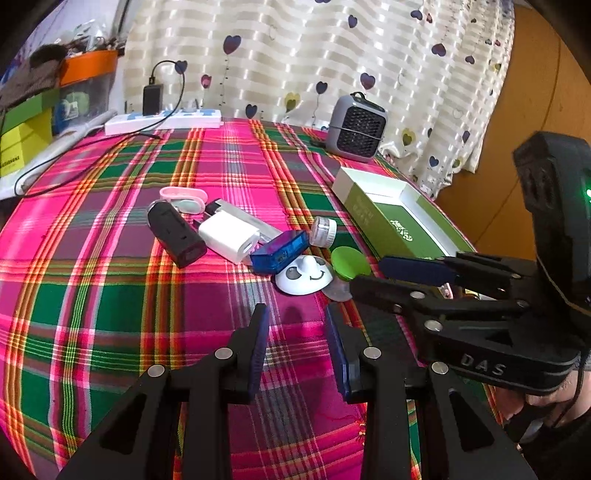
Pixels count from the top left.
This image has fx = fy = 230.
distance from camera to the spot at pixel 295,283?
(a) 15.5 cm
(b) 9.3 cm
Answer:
(a) 15.5 cm
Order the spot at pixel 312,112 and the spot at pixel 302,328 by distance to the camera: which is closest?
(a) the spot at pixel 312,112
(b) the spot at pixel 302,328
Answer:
(b) the spot at pixel 302,328
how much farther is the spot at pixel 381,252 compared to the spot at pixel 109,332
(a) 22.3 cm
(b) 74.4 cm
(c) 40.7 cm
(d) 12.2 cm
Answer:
(d) 12.2 cm
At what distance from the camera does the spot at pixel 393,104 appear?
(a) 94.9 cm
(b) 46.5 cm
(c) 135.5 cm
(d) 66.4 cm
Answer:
(d) 66.4 cm
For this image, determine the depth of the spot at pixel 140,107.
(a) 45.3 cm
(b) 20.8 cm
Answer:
(a) 45.3 cm
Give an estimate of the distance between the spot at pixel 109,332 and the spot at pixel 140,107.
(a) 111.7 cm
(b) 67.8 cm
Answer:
(b) 67.8 cm
